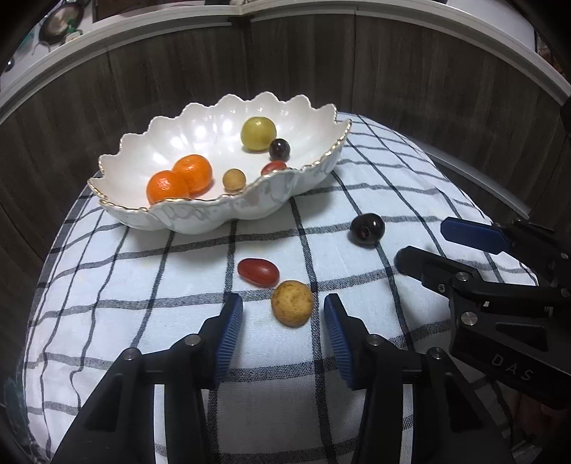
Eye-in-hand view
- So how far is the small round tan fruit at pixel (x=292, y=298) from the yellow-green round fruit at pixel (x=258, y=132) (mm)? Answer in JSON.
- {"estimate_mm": 209}
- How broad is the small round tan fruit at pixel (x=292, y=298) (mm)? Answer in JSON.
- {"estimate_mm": 24}
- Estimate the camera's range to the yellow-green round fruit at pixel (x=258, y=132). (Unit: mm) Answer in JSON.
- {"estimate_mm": 243}
